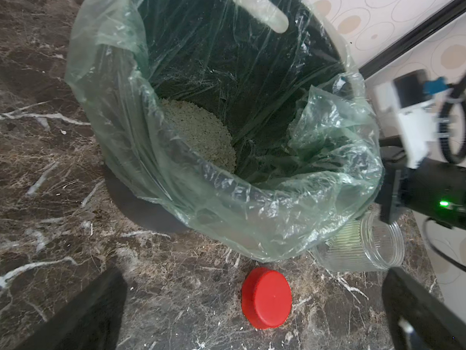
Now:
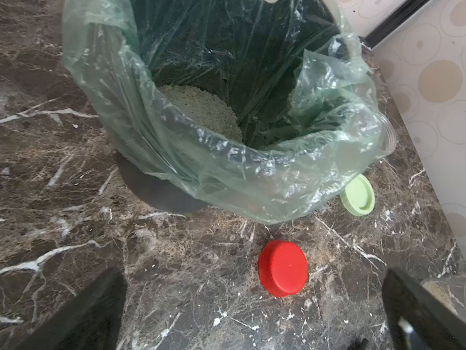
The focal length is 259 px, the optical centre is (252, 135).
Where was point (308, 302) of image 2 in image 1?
[289, 336]
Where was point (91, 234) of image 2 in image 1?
[68, 249]
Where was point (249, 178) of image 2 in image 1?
[251, 218]
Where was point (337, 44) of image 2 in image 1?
[341, 82]
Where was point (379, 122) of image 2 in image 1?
[380, 166]
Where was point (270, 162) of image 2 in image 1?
[274, 203]
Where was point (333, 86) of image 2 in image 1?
[337, 125]
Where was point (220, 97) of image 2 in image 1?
[216, 115]
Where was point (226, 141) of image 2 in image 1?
[231, 179]
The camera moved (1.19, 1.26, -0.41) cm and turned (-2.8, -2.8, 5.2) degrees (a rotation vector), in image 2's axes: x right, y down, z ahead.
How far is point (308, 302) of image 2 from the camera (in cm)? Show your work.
Same point in image 1: (289, 336)
Lens distortion: small, but non-square pixels can throw off triangulation
Depth ≈ 39.5 cm
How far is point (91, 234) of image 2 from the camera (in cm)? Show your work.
Same point in image 1: (68, 249)
Lens distortion: small, but non-square pixels can throw off triangulation
Depth ≈ 30.5 cm
